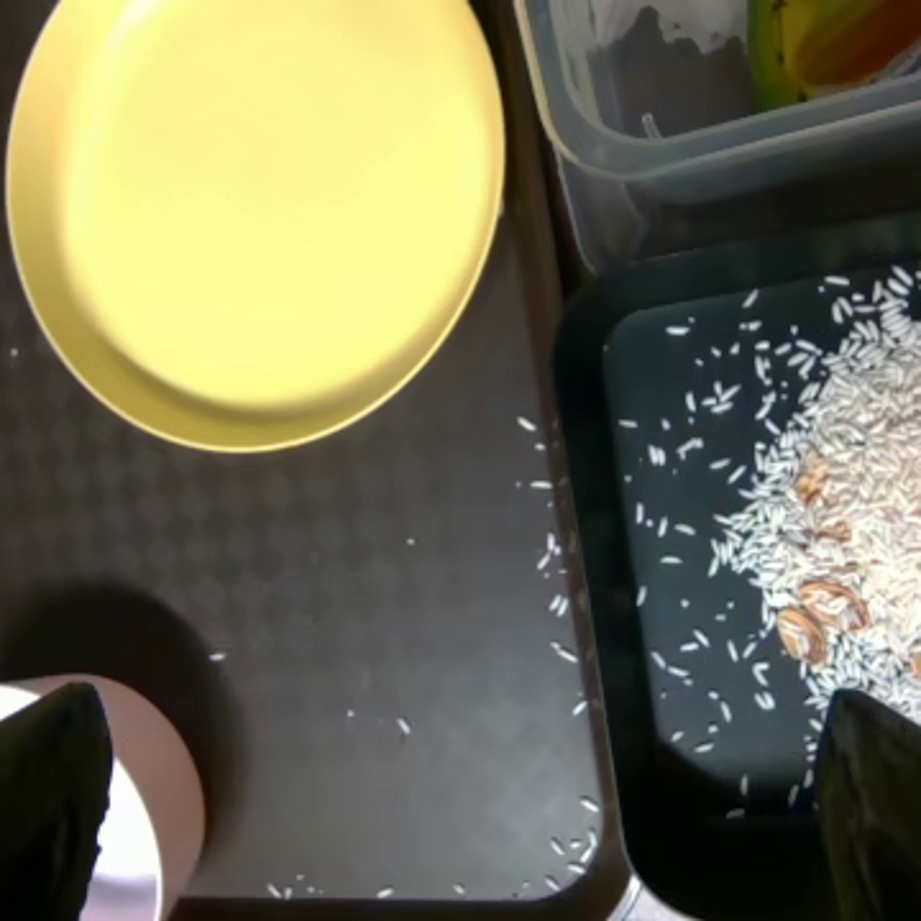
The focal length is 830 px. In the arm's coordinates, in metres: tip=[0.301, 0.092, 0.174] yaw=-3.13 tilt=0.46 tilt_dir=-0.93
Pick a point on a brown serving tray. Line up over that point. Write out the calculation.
Brown serving tray: at (359, 615)
Going straight down, the gripper lands at: (612, 536)
Error right in the picture: about -0.088 m
Error up in the picture: about -0.033 m
Picture right, in the arm's axes = (cos(yaw), sin(yaw)) = (cos(-3.13), sin(-3.13)) = (-1.000, -0.012)
Picture up, in the arm's axes = (-sin(yaw), cos(yaw)) = (0.012, -1.000)
Move = error right * picture right + error up * picture up = -0.088 * (-1.000, -0.012) + (-0.033) * (0.012, -1.000) = (0.088, 0.034) m
Target = tip + move = (0.301, 0.092) + (0.088, 0.034) = (0.389, 0.126) m
Length of the move = sqrt(0.088^2 + 0.034^2) = 0.094 m
Lined up before moving (within 0.02 m)? 0.094 >= 0.02, so no
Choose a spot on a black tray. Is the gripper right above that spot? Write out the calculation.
Black tray: at (669, 512)
Going straight down, the gripper lands at: (612, 536)
Error right in the picture: about 0.018 m
Error up in the picture: about 0.008 m
Picture right, in the arm's axes = (cos(yaw), sin(yaw)) = (cos(-3.13), sin(-3.13)) = (-1.000, -0.012)
Picture up, in the arm's axes = (-sin(yaw), cos(yaw)) = (0.012, -1.000)
Move = error right * picture right + error up * picture up = 0.018 * (-1.000, -0.012) + 0.008 * (0.012, -1.000) = (-0.018, -0.008) m
Target = tip + move = (0.301, 0.092) + (-0.018, -0.008) = (0.283, 0.084) m
Length of the move = sqrt((-0.018)^2 + (-0.008)^2) = 0.01970 m
Lined up (within 0.02 m)? 0.01970 < 0.02, so yes
